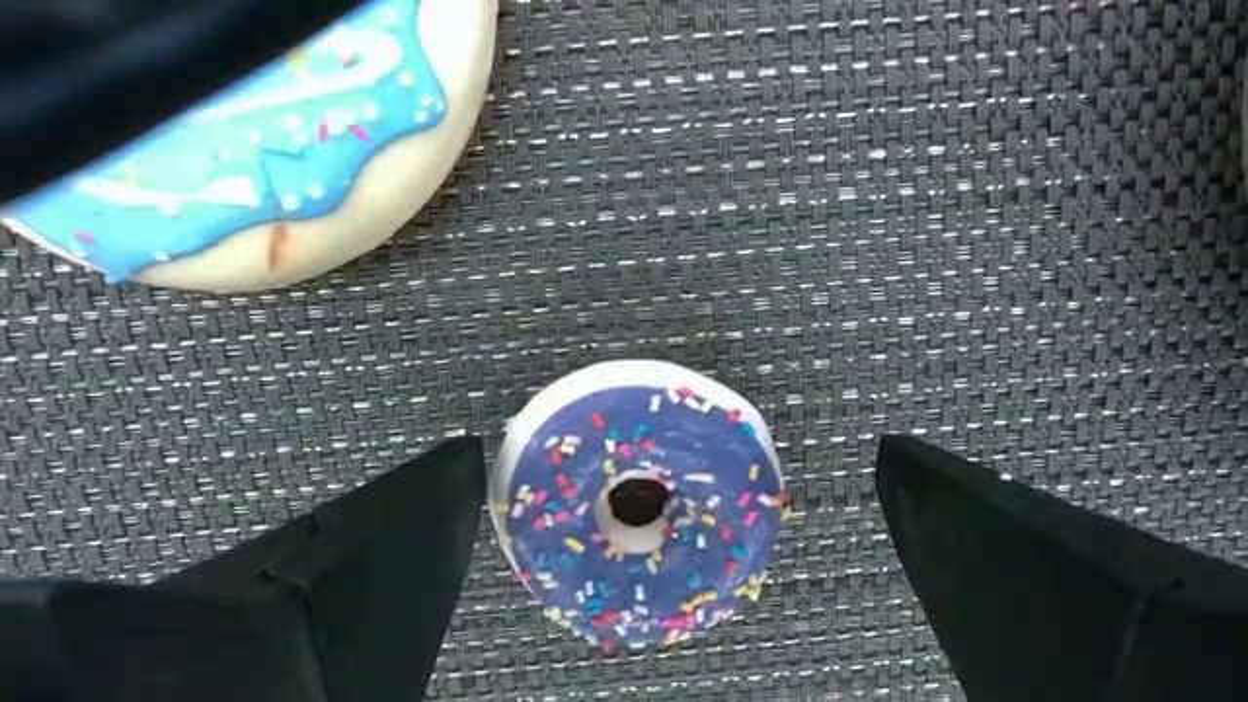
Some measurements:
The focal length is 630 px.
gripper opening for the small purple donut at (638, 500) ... 4.7cm.
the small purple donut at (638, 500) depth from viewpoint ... 10.3cm.
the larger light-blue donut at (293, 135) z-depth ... 7.6cm.
